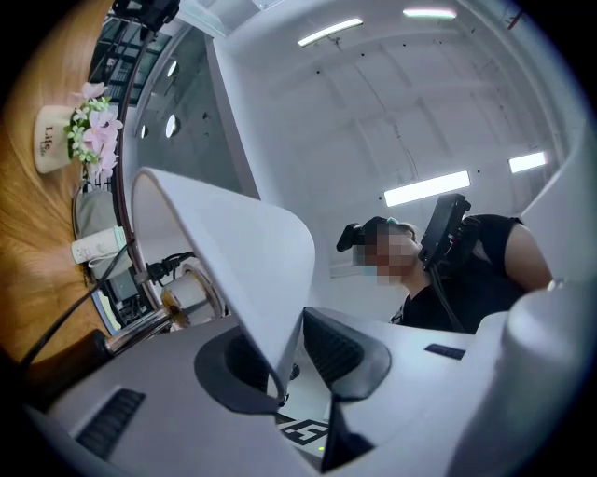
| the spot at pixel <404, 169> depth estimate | 1.7m. |
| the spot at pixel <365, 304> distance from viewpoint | 2.4m. |
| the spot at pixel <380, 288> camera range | 2.2m. |
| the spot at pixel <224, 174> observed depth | 2.7m. |
